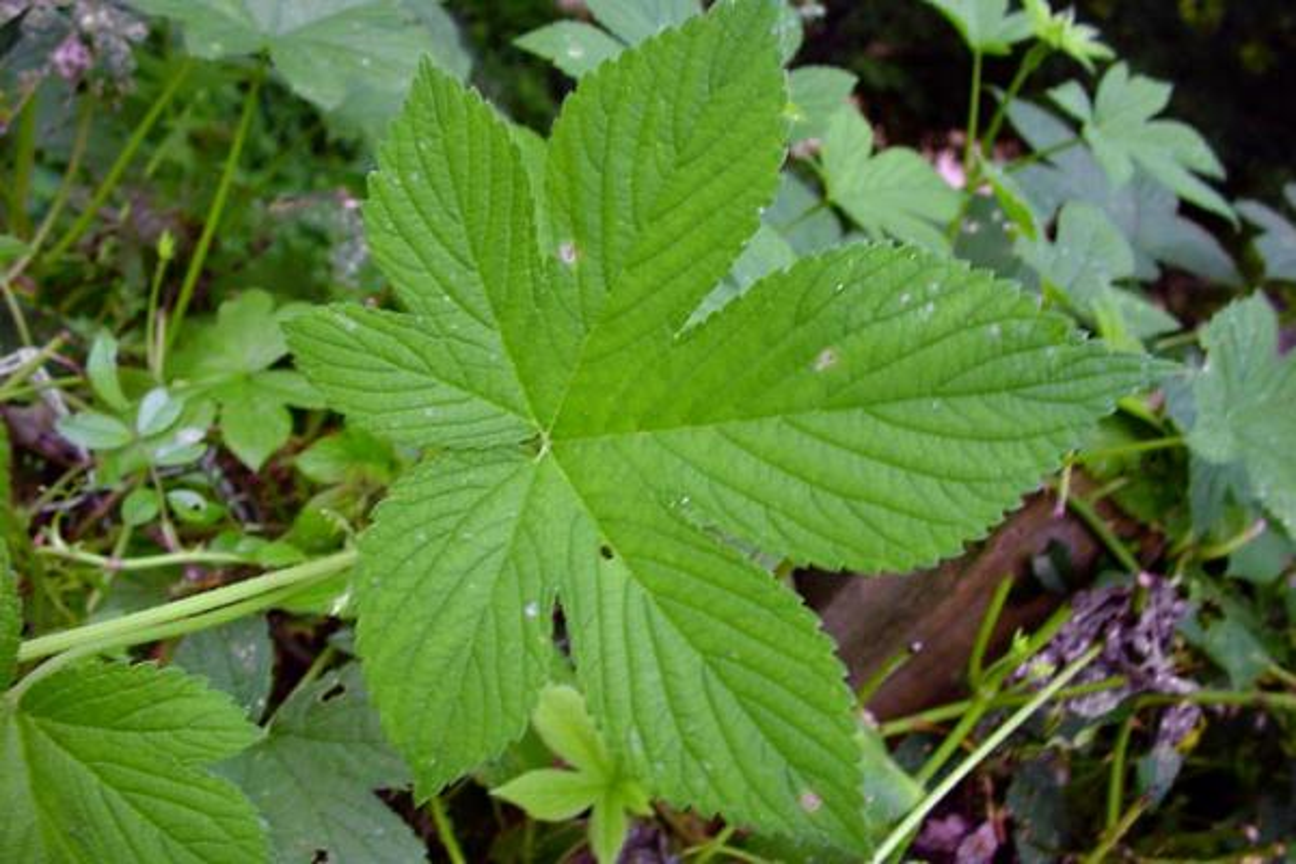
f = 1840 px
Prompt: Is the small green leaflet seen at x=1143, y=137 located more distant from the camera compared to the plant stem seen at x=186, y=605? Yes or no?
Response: Yes

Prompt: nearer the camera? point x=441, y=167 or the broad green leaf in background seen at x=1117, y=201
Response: Point x=441, y=167

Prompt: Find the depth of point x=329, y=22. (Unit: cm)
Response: About 33.7 centimeters

